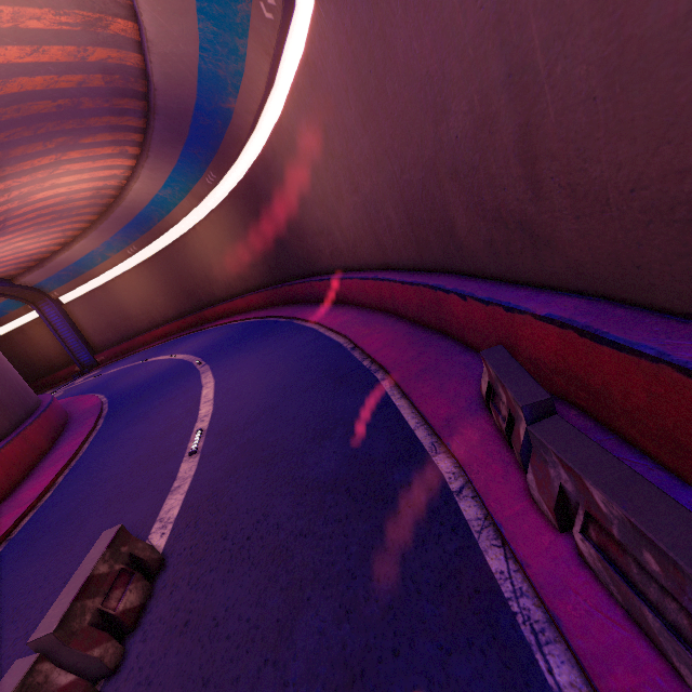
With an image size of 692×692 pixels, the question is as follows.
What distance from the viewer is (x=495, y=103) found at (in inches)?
166

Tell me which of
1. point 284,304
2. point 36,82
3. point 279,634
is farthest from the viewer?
point 284,304

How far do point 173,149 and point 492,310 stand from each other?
69.3 ft

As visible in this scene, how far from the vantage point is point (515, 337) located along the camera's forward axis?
16.8 feet

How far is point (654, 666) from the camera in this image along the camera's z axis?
2207 millimetres

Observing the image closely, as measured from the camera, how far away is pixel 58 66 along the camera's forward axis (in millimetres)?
12195

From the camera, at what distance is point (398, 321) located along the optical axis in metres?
10.3

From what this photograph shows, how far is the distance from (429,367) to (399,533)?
3.62m

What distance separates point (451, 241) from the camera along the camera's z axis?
7.00 metres

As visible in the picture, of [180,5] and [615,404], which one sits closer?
[615,404]

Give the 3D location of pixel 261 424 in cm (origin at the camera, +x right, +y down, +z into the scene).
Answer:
(-201, 185, 818)

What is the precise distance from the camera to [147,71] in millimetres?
13516

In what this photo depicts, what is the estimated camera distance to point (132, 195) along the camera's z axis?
24.7 metres

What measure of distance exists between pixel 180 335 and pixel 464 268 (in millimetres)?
31657

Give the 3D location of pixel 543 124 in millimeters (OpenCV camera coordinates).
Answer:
(2116, -2372, 3711)

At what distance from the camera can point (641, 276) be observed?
11.0 ft

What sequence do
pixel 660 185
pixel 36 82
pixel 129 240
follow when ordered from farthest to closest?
pixel 129 240
pixel 36 82
pixel 660 185

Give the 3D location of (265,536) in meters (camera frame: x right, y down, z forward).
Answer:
(-1.13, 2.67, 4.84)

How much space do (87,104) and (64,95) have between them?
1.11 metres

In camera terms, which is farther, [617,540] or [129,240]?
[129,240]

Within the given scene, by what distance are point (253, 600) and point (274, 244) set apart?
19.4 m

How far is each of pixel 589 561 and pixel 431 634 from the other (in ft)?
4.73

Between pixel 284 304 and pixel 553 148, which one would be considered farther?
pixel 284 304
